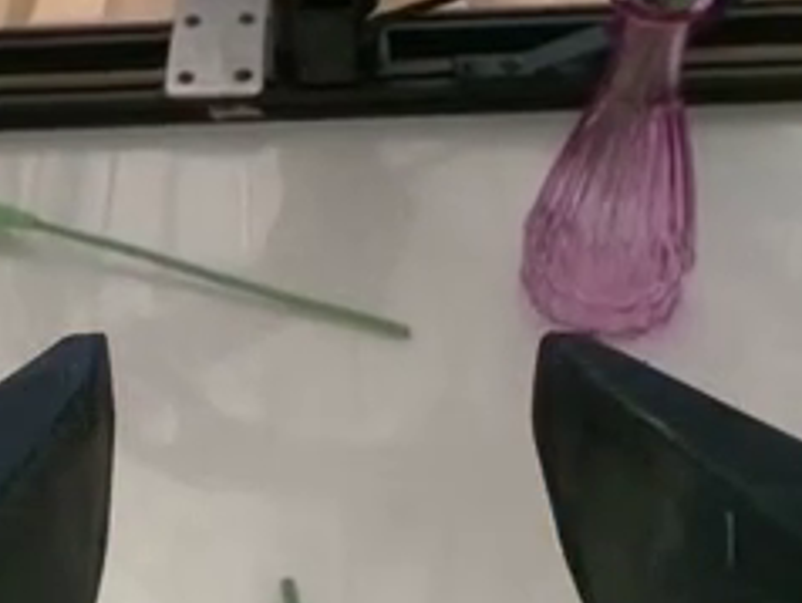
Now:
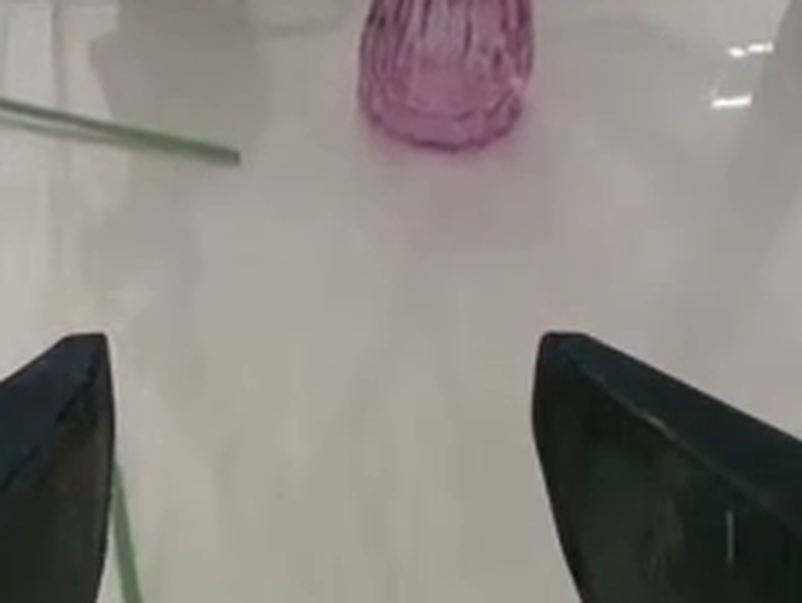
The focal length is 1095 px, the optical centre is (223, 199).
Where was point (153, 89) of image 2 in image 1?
[324, 256]
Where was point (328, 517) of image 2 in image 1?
out of view
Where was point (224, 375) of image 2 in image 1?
[402, 554]
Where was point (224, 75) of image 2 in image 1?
[391, 245]
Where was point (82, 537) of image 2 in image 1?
on the gripper
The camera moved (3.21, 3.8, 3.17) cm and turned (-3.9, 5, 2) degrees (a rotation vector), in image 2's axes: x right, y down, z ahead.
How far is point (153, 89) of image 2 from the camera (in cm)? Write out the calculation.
Match in image 1: (324, 256)
Lens distortion: small
Without the rotation = (324, 256) rotated by (3.9, -5, -2) degrees = (229, 179)
Shift in y = 179 - 89 = 90 px
Pixels from centre = 179 - 199 = -20 px
Depth = (focal length * move down - pixels from centre * move ahead) / shift = (1095 * 3.8 - (-20) * 3.17) / 90 = (4161 - (-63.4)) / 90 = 4224.4 / 90 = 46.9 cm
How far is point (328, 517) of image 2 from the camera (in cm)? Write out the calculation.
Match in image 1: out of view, so can't triangulate
Depth by eye: about 32.5 cm
